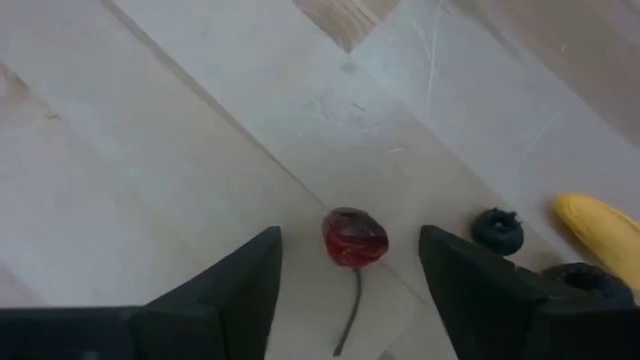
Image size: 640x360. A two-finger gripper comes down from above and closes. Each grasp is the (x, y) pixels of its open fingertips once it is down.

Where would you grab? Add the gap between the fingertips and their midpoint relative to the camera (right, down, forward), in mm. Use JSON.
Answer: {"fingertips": [[297, 260], [407, 207]], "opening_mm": 41, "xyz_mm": [10, 17, 108]}

